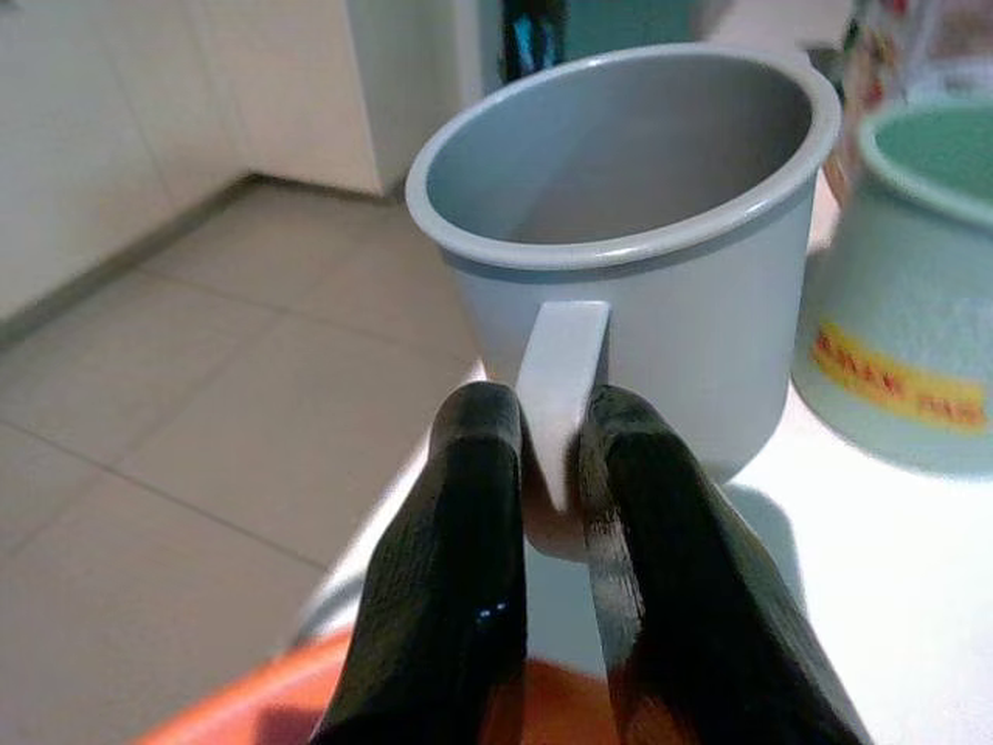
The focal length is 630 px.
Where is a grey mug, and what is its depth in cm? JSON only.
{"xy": [685, 295], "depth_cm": 11.4}
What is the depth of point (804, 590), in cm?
15.9
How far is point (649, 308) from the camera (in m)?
0.12
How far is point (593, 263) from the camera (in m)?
0.11
